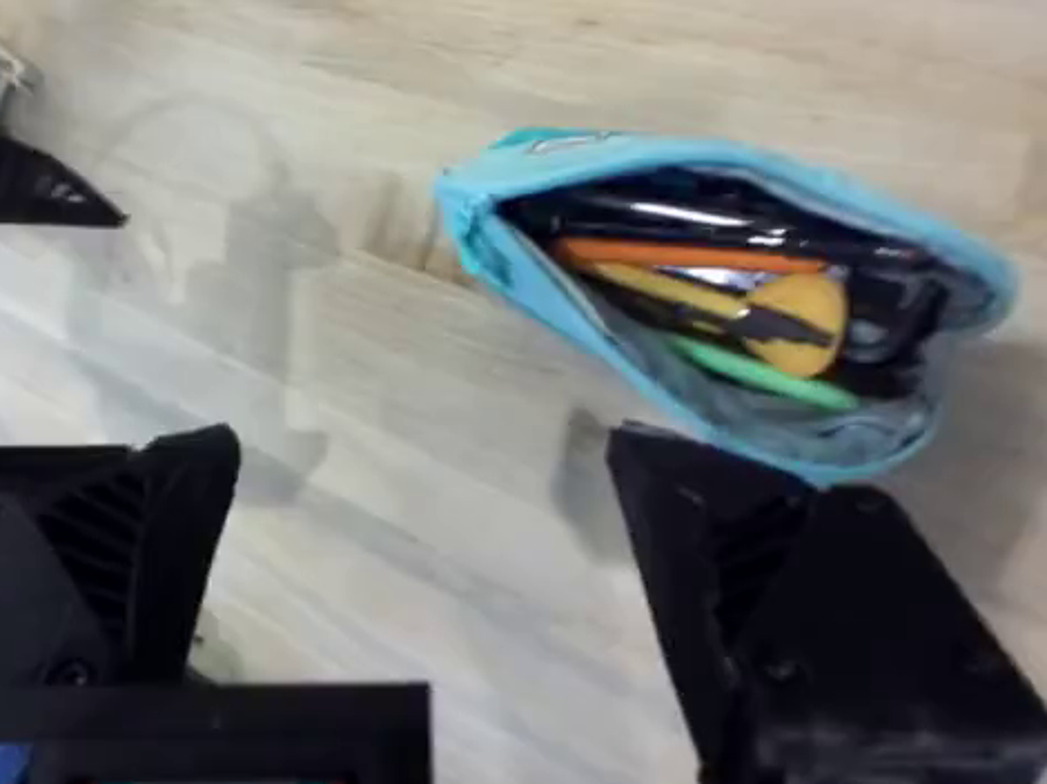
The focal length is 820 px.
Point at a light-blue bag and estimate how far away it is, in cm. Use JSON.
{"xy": [836, 446], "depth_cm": 29.5}
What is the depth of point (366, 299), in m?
0.465
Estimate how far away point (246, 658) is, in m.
0.505
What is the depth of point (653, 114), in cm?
39.1
